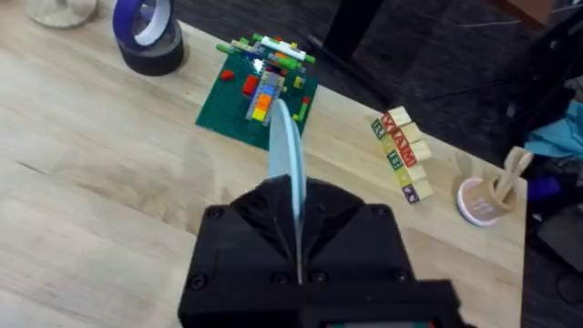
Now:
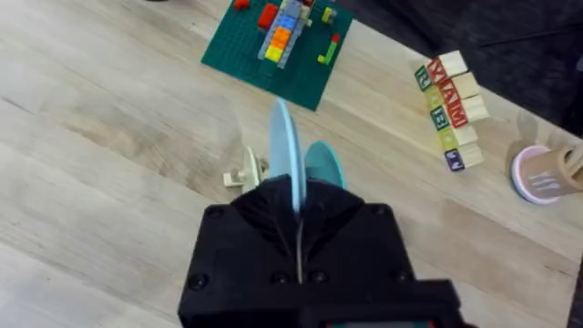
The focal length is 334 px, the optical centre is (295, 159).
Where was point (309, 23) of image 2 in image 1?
[284, 89]
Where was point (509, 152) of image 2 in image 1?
[453, 185]
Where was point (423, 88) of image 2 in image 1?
[379, 137]
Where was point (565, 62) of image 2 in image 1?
[497, 110]
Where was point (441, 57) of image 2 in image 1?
[390, 112]
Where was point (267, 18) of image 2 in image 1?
[250, 87]
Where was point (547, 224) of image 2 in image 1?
[491, 243]
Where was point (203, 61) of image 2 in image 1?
[197, 123]
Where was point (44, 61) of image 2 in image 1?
[57, 129]
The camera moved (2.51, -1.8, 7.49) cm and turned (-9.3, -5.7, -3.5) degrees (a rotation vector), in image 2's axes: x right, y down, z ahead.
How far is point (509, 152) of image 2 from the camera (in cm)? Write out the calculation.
In image 1: (453, 185)
Lens distortion: small
Corrected for the turn = (453, 185) rotated by (9.3, 5.7, 3.5) degrees = (495, 142)
Parallax in x = 495 - 509 = -14 px
Pixels from centre = 495 - 295 = 200 px
Depth = (focal length * move right - pixels from centre * move ahead) / parallax = (334 * 2.51 - 200 * 7.49) / (-14) = (838.34 - 1498) / (-14) = -659.66 / (-14) = 47.1 cm
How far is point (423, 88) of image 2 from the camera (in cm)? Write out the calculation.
In image 1: (379, 137)
Lens distortion: small
Corrected for the turn = (379, 137) rotated by (9.3, 5.7, 3.5) degrees = (421, 86)
Parallax in x = 421 - 423 = -2 px, too small to triangulate
Depth by eye ≈ 46.5 cm
